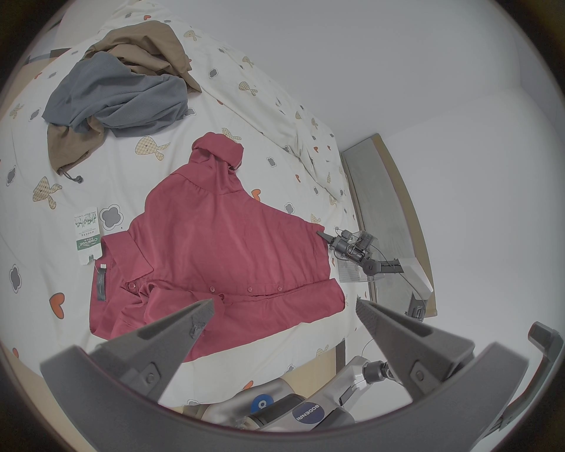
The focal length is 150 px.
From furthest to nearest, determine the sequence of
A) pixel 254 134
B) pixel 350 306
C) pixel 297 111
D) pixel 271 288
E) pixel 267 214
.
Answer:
pixel 297 111
pixel 350 306
pixel 254 134
pixel 267 214
pixel 271 288

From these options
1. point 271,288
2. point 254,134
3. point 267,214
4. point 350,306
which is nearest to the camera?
point 271,288

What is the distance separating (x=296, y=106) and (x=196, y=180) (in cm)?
85.1

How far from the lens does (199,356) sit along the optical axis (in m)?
0.20

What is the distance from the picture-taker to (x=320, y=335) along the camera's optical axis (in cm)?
45.9

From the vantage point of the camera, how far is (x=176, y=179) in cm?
24.4

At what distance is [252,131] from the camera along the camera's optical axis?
0.53m

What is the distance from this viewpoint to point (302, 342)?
15.67 inches

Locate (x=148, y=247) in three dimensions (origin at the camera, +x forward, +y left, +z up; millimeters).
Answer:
(200, 219, -36)

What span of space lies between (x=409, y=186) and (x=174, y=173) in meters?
1.44

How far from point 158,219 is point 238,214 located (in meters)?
0.19

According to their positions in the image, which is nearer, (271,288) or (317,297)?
(271,288)

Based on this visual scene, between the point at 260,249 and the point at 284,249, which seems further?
the point at 284,249

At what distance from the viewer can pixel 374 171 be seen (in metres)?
1.10

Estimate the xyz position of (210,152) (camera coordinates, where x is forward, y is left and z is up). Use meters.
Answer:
(0.321, 0.171, 0.174)

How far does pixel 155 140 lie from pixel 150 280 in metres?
0.31

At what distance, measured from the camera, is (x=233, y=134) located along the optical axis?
45.3 centimetres

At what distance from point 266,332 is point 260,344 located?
3.7 centimetres

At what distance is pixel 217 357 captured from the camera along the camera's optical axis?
0.23 metres

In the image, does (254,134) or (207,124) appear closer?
(207,124)

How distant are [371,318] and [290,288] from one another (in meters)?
0.38

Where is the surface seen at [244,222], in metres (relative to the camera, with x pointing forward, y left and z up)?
(0.384, 0.096, 0.011)

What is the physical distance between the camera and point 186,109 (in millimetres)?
317
